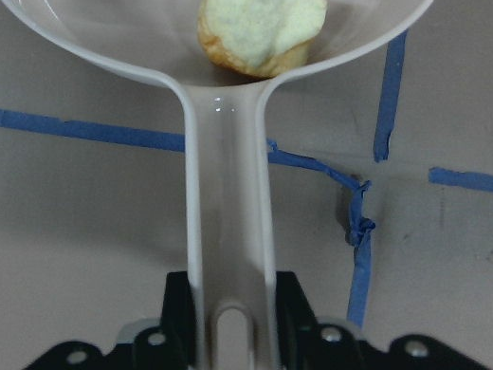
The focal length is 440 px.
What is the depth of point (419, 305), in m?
0.253
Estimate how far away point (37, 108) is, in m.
0.251
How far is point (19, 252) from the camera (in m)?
0.252
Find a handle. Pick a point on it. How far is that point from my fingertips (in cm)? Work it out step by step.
Where the fingertips would meet: at (230, 301), depth ≈ 16.0 cm
Handle: at (229, 234), depth ≈ 15.4 cm
Forward = object depth - fingertip depth = 15.4 - 16.0 = -0.6 cm
Right of the fingertips ≈ -0.1 cm
Down from the fingertips ≈ -2.6 cm
Distance = sqrt(forward^2 + right^2 + down^2) = sqrt((-0.6)^2 + (-0.1)^2 + (-2.6)^2) = 2.7 cm
